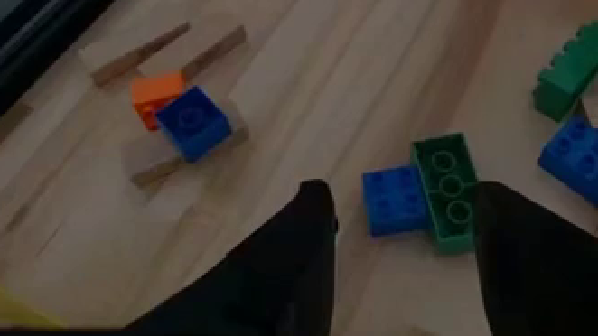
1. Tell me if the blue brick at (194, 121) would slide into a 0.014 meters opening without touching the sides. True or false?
False.
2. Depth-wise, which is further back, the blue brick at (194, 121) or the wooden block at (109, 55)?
The wooden block.
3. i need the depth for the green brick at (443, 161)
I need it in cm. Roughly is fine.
34 centimeters.
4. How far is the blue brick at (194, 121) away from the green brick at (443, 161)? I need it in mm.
148 millimeters.
